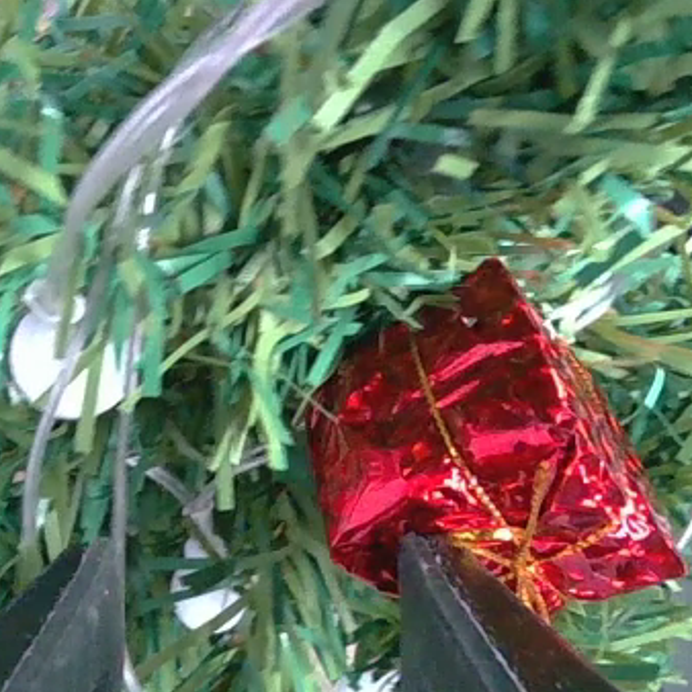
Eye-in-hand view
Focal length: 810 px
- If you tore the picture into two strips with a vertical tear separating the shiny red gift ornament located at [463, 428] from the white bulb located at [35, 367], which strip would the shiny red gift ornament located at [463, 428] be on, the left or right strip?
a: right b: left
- a: right
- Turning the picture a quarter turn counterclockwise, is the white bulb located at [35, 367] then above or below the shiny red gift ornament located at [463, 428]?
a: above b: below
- b: below
